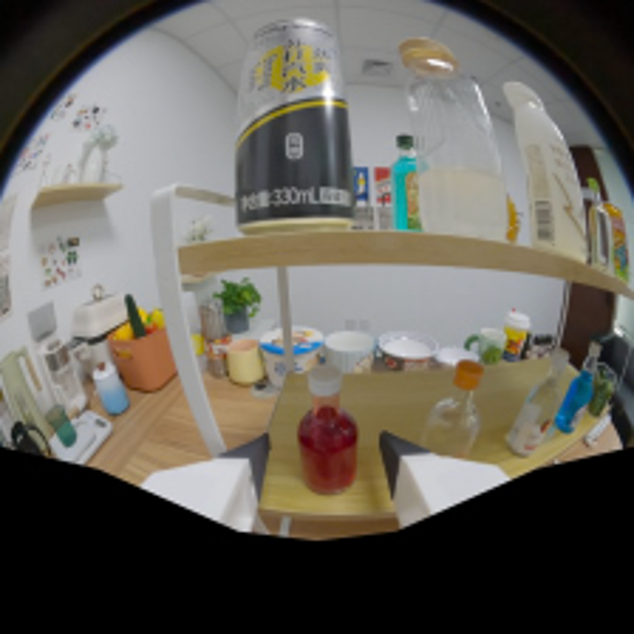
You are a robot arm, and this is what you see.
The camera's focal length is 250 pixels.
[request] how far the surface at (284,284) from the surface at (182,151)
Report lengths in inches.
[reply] 53.6 inches
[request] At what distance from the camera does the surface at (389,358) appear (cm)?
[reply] 52.8 centimetres
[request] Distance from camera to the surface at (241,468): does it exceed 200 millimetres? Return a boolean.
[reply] False
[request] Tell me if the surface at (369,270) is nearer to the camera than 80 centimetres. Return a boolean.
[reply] False
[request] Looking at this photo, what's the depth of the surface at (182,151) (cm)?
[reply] 99.0 centimetres
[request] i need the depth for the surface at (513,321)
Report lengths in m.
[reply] 0.519 metres
